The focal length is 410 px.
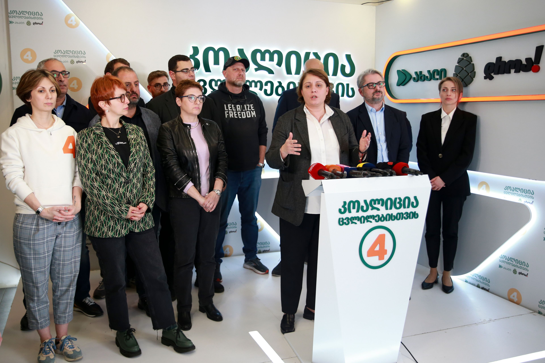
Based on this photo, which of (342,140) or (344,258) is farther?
(342,140)

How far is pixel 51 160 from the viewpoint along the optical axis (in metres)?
2.44

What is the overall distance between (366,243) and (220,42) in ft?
9.97

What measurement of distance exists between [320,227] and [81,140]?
59.0 inches

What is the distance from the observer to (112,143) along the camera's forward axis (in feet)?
8.18

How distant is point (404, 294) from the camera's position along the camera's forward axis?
95.3 inches

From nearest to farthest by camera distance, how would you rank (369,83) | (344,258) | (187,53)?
(344,258)
(369,83)
(187,53)

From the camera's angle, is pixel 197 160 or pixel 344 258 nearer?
pixel 344 258

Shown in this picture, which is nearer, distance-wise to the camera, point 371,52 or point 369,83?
point 369,83

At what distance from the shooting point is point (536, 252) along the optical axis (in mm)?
3334

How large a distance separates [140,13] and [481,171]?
3.62 m

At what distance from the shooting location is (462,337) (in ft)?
9.52

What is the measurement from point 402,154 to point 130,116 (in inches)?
88.6

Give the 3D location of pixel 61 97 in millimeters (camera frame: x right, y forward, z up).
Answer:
(-1587, 3109, 630)

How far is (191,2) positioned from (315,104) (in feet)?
7.57

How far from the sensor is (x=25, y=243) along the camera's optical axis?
2.43m

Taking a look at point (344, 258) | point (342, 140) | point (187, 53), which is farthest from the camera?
point (187, 53)

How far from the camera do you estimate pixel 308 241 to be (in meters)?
2.88

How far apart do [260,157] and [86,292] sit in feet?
6.41

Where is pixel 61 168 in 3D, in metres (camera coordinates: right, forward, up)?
(-1.26, 2.47, 0.08)

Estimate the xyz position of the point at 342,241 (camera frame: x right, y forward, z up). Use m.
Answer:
(0.38, 2.22, -0.32)

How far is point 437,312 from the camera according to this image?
3.30 meters

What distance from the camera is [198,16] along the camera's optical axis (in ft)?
14.2
